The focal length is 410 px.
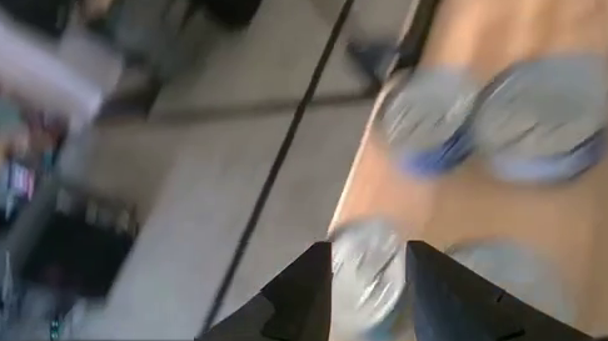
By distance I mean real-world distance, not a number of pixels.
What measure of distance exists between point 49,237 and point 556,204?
261.4 centimetres

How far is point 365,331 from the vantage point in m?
0.252

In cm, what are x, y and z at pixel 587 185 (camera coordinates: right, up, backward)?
(17.6, -0.9, -23.6)

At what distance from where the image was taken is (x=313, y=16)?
270.8 cm

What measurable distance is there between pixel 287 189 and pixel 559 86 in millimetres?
1758

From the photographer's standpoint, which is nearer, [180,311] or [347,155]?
[347,155]

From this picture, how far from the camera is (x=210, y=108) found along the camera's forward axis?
2993mm

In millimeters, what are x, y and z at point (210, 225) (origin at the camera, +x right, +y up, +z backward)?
(-498, -300, -2225)

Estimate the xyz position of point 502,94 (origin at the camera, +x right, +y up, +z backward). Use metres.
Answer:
(0.137, 0.053, -0.272)

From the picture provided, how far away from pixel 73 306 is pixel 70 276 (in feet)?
1.743

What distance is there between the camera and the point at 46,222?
91.03 inches

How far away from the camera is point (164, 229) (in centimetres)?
251.4

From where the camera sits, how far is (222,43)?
11.455 ft

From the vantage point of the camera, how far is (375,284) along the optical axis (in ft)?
0.868

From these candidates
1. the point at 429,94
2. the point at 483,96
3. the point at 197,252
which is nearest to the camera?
the point at 483,96

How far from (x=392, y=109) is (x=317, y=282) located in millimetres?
278

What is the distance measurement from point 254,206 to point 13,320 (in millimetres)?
1881

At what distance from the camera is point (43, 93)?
398.7 centimetres

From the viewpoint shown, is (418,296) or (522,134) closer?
(418,296)

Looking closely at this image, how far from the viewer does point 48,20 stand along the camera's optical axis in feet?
10.468

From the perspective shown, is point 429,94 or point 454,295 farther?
point 429,94

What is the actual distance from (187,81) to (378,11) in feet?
6.175

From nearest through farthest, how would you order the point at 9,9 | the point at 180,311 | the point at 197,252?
the point at 180,311, the point at 197,252, the point at 9,9
